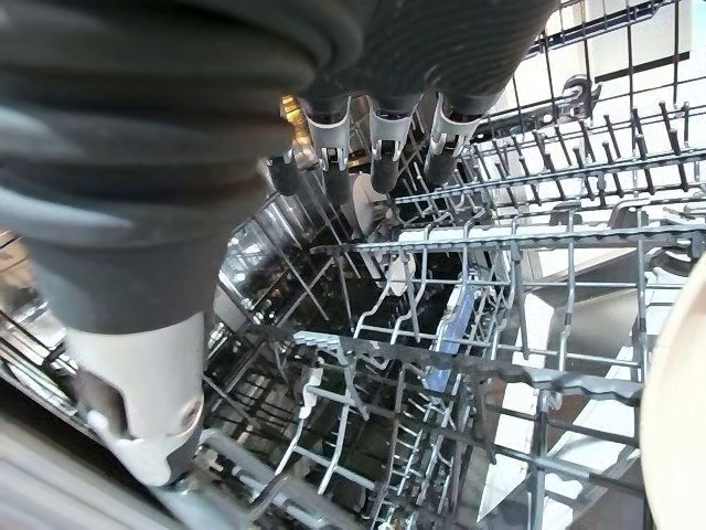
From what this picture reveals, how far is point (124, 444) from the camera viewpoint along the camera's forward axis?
0.236ft

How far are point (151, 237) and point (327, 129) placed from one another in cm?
11.8

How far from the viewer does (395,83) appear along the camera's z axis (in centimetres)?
8.5

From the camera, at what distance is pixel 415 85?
3.41 inches

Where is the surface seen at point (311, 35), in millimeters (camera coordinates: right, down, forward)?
(-4, -38, 54)

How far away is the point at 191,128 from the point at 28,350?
0.528ft

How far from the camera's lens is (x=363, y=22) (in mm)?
64

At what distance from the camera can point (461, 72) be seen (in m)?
0.08

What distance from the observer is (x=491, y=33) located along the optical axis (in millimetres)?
73

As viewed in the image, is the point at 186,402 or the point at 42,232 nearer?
the point at 42,232

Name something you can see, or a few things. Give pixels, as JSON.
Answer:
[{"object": "dishwasher rack", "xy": [495, 331]}]

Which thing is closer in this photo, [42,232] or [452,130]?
[42,232]

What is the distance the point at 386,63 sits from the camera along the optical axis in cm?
7.7

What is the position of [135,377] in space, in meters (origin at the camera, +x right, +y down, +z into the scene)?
(-0.035, 0.017, 0.062)

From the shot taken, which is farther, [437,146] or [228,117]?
[437,146]

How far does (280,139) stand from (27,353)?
0.16 meters

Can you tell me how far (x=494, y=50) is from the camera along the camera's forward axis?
77mm

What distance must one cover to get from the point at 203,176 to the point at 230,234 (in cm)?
1.3
